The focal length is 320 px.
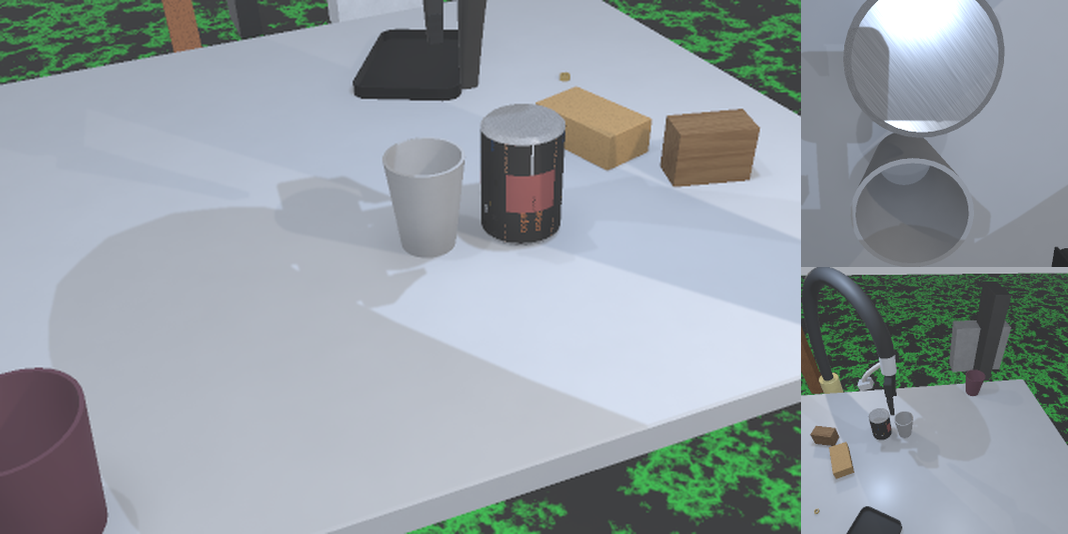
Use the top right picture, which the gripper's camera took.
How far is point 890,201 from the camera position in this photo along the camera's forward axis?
9.82 inches

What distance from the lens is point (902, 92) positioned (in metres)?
0.148

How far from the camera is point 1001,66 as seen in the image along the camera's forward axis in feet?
0.506

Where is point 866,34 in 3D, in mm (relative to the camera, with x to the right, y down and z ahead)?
(-30, -44, 138)

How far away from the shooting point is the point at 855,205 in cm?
18.2

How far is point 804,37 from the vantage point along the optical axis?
0.235 meters

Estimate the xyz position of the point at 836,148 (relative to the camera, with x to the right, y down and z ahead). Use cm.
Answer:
(-8.3, 1.2, 26.4)

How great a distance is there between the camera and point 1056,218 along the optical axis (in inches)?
12.27

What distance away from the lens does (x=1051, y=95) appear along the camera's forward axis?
0.908ft

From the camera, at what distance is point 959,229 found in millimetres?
202

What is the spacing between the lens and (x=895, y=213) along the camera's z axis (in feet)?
0.783
